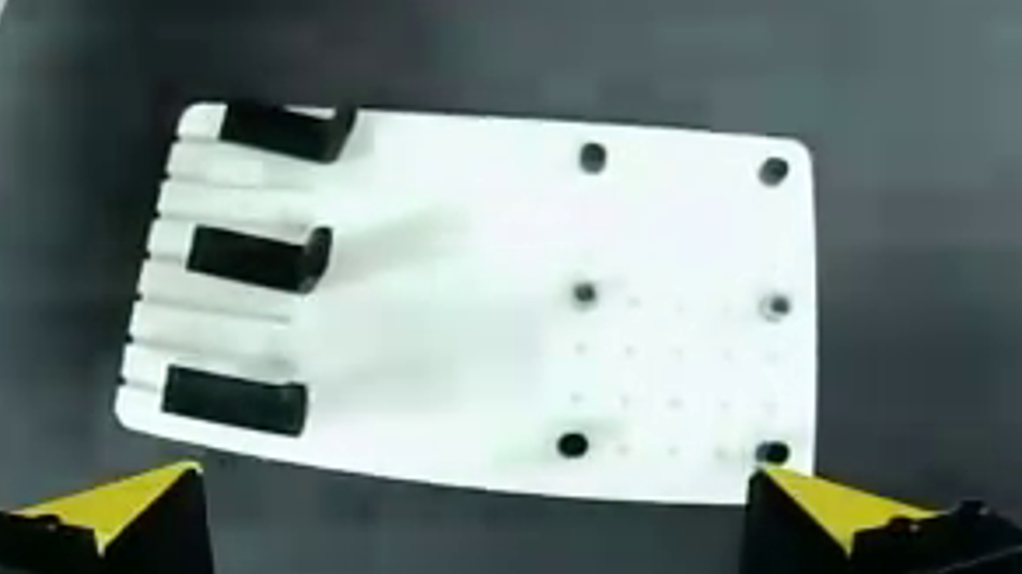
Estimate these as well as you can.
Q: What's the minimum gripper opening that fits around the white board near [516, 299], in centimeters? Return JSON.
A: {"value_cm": 15.6}
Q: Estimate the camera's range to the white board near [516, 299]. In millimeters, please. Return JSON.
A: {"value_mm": 302}
